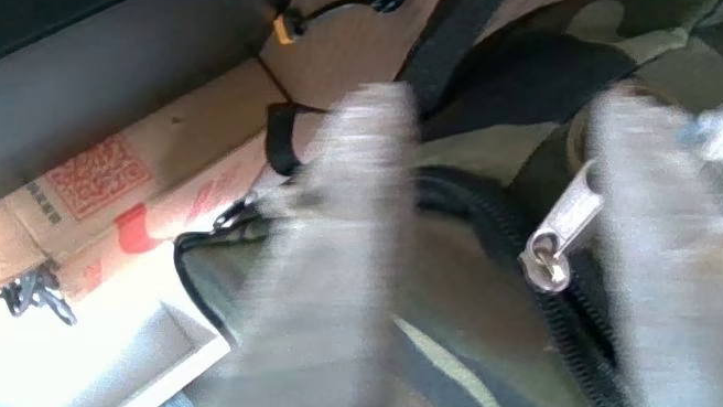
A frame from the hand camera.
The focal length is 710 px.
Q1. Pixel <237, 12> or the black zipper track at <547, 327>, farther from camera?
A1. Pixel <237, 12>

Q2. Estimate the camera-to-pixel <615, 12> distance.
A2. 24.1 centimeters

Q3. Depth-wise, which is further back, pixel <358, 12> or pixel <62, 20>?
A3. Pixel <358, 12>

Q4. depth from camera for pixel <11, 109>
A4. 39.1 centimeters

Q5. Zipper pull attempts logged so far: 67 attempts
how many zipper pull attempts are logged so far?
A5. 67 attempts

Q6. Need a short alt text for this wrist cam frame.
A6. Blurred gripper fingers over a camouflage bag with a black zipper, next to a cardboard box with a red QR code.

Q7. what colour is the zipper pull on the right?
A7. The zipper pull is silver.

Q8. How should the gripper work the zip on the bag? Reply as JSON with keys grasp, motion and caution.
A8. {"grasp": "pinch the metal pull tab between the fingers", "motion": "pull slowly along the line of the zipper teeth", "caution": "keep loose fabric out of the slider and stop if it jams"}

